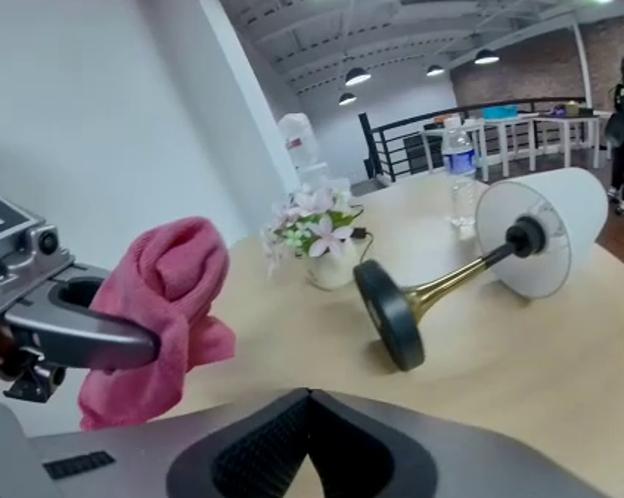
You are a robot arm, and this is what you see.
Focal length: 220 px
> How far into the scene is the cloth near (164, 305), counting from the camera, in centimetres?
About 10.7 centimetres from the camera.
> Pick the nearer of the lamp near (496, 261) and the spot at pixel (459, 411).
It looks like the spot at pixel (459, 411) is nearer.
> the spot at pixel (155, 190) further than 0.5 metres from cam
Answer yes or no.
yes
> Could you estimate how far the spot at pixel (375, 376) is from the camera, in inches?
I'd estimate 9.2 inches.
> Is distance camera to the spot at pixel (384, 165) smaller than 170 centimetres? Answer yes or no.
no
